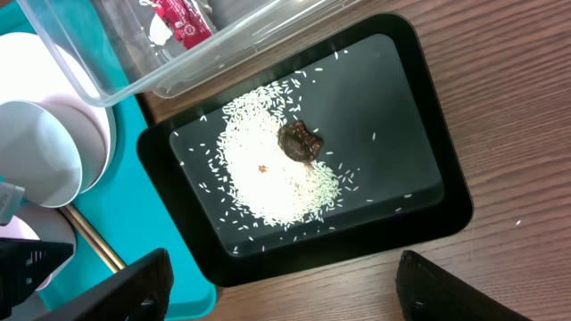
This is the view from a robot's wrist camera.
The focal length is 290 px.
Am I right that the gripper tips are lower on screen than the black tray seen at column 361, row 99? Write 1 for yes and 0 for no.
1
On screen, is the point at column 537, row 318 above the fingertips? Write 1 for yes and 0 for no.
0
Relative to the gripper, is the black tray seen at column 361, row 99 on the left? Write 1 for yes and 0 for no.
0
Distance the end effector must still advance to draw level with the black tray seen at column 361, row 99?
7.4 in
